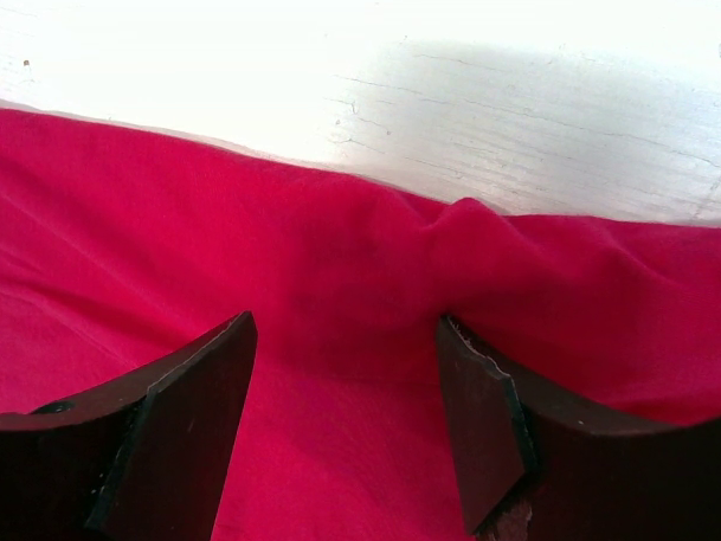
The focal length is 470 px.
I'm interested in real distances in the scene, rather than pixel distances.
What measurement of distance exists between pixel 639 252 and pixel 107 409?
0.124 m

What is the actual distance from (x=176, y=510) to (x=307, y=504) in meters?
0.095

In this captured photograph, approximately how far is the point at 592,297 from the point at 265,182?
111mm

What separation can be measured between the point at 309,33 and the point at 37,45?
14.2 centimetres

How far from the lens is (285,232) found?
161 mm

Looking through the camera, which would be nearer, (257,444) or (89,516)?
(89,516)

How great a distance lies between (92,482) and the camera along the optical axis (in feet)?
0.203

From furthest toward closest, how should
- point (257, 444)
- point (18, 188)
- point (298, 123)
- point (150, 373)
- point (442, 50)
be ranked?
point (18, 188) → point (257, 444) → point (298, 123) → point (442, 50) → point (150, 373)

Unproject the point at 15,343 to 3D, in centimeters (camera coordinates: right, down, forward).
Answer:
(-18.6, 4.0, 24.9)

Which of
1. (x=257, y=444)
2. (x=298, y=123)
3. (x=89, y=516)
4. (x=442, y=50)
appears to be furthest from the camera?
(x=257, y=444)

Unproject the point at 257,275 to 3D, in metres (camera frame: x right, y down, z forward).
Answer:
(-0.038, 0.002, 0.170)

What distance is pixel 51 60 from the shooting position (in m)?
0.207

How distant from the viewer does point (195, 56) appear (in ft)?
0.571

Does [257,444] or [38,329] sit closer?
[257,444]

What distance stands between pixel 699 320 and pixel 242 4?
0.171 metres

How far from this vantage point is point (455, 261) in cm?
13.4

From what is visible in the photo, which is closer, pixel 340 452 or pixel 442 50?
pixel 442 50

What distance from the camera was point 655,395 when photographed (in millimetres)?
119

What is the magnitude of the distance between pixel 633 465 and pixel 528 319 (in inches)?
3.39

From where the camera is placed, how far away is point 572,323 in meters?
0.125

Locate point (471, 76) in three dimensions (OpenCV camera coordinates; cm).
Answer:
(3.3, -5.7, 13.5)

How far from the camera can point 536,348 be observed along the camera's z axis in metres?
0.133

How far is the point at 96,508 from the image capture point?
2.53 inches
